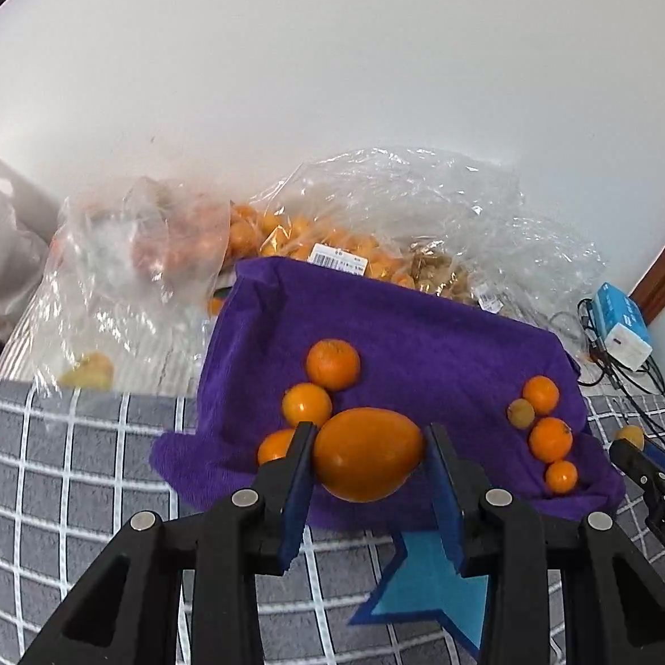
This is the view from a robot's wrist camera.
Would the large smooth orange fruit go between two walls 5 cm apart? Write 1 for yes and 0 for no.
=> 1
Checking: how far is the purple towel near (x=421, y=335) from the large smooth orange fruit near (x=367, y=457)? Round it.
=> 25 cm
Which lies at the greater depth: the purple towel or the large smooth orange fruit?
=> the purple towel
